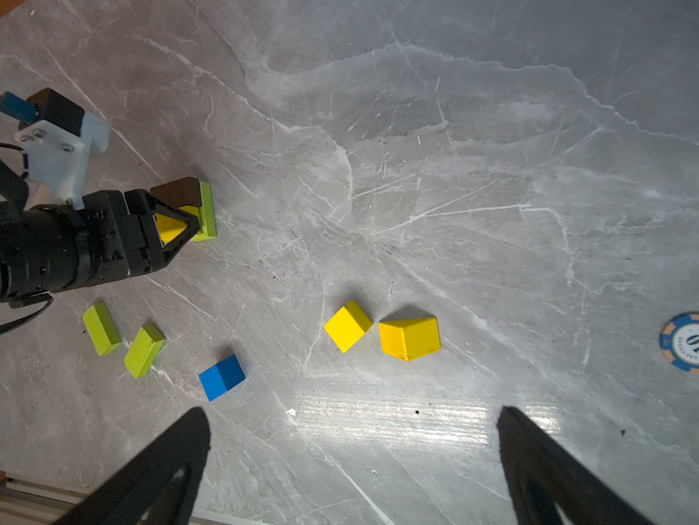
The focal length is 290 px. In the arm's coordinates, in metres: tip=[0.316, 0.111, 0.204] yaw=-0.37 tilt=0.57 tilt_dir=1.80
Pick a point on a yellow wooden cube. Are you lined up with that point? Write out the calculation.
Yellow wooden cube: pixel (410, 337)
Going straight down, the gripper lands at: (418, 310)
Offset right in the image: about -0.005 m
Offset up in the image: about -0.018 m
Image right, in the arm's axes = (cos(yaw), sin(yaw)) = (cos(-0.37), sin(-0.37)) = (0.932, -0.362)
Image up, in the arm's axes = (-sin(yaw), cos(yaw)) = (0.362, 0.932)
Move = offset right * image right + offset up * image up = -0.005 * (0.932, -0.362) + (-0.018) * (0.362, 0.932) = (-0.011, -0.015) m
Target = tip + move = (0.316, 0.111) + (-0.011, -0.015) = (0.305, 0.096) m
Distance to move = sqrt((-0.011)^2 + (-0.015)^2) = 0.019 m
Lined up (within 0.02 m)? 0.019 < 0.02, so yes
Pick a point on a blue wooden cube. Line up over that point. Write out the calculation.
Blue wooden cube: pixel (223, 376)
Going straight down, the gripper lands at: (418, 310)
Offset right in the image: about -0.203 m
Offset up in the image: about -0.072 m
Image right, in the arm's axes = (cos(yaw), sin(yaw)) = (cos(-0.37), sin(-0.37)) = (0.932, -0.362)
Image up, in the arm's axes = (-sin(yaw), cos(yaw)) = (0.362, 0.932)
Move = offset right * image right + offset up * image up = -0.203 * (0.932, -0.362) + (-0.072) * (0.362, 0.932) = (-0.215, 0.006) m
Target = tip + move = (0.316, 0.111) + (-0.215, 0.006) = (0.101, 0.117) m
Distance to move = sqrt((-0.215)^2 + 0.006^2) = 0.215 m
Already lined up (within 0.02 m)? 0.215 >= 0.02, so no
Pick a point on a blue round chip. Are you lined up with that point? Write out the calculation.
Blue round chip: pixel (695, 340)
Going straight down, the gripper lands at: (418, 310)
Offset right in the image: about 0.195 m
Offset up in the image: about -0.009 m
Image right, in the arm's axes = (cos(yaw), sin(yaw)) = (cos(-0.37), sin(-0.37)) = (0.932, -0.362)
Image up, in the arm's axes = (-sin(yaw), cos(yaw)) = (0.362, 0.932)
Move = offset right * image right + offset up * image up = 0.195 * (0.932, -0.362) + (-0.009) * (0.362, 0.932) = (0.178, -0.079) m
Target = tip + move = (0.316, 0.111) + (0.178, -0.079) = (0.494, 0.032) m
Distance to move = sqrt(0.178^2 + (-0.079)^2) = 0.195 m
Lined up (within 0.02 m)? 0.195 >= 0.02, so no
